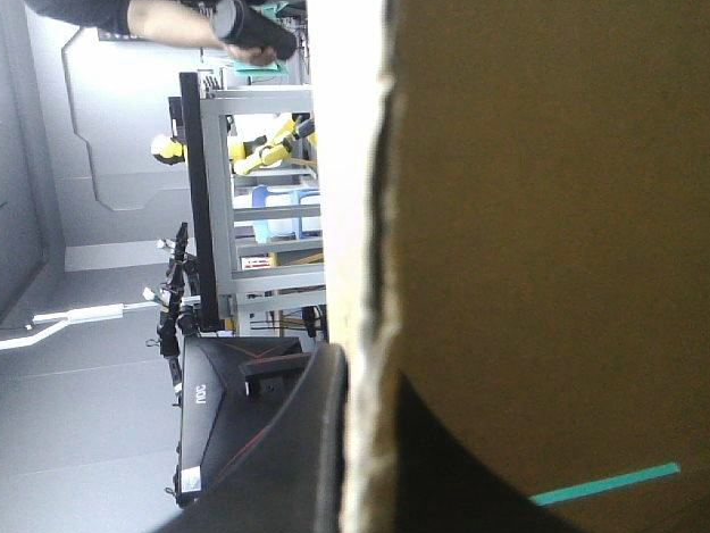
Depth-wise, how much farther is pixel (x=155, y=219) than pixel (x=479, y=449), in metres? Tell me briefly. I'd say 4.31 m.
Distance from camera: which is greater, pixel (x=417, y=490) or pixel (x=72, y=242)? Tell me briefly. Pixel (x=72, y=242) is further.
the depth at pixel (x=65, y=125), in metres? Tell me briefly. Pixel (x=65, y=125) sits about 4.21 m away.
